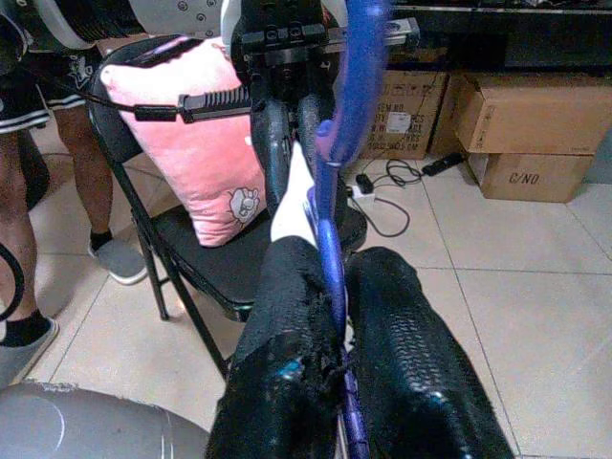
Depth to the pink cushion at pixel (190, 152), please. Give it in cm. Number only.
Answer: 70.1
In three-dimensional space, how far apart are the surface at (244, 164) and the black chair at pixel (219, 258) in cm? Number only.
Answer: 19.8
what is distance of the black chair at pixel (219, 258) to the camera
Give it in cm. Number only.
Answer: 78.1
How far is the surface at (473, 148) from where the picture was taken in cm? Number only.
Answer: 140.0
